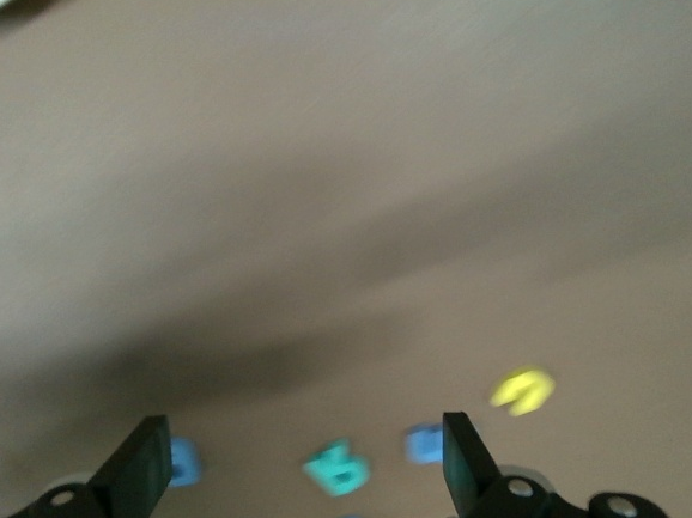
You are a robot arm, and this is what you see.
Input: Taking depth into account, what's the distance between pixel (378,253) and pixel (433,103)? Say it as you would aloud.
Output: eight centimetres
Input: Is pixel (433,103) more distant from the camera than 10 centimetres?
Output: yep
Input: Estimate the true distance between pixel (558,41) and pixel (599,241). Say it as you would aloud.
Output: eleven centimetres
Input: What's the depth to pixel (416,337)? Say it as you would aloud.
Output: twenty-seven centimetres
Input: Let me check the distance from pixel (47,24) to pixel (416,337). Say it as you would aloud.
Output: twenty-five centimetres
